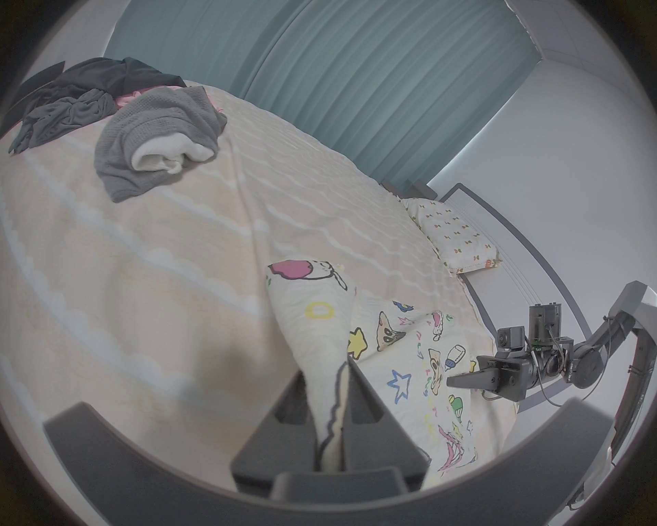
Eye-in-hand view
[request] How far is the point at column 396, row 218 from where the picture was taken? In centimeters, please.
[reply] The camera is separated from the point at column 396, row 218 by 68.9 cm.
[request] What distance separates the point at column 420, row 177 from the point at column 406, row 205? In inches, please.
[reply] From the point at column 420, row 177 to the point at column 406, row 205 it is 25.3 in.
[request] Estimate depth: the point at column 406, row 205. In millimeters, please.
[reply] The distance from the camera to the point at column 406, row 205 is 1119 mm.
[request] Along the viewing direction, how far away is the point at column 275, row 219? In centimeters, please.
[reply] Measured from the camera, the point at column 275, row 219 is 21.8 cm away.
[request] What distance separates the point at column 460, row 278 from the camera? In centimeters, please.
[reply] The distance between the lens and the point at column 460, row 278 is 81.7 cm.
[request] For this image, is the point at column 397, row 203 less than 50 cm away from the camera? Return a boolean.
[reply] False
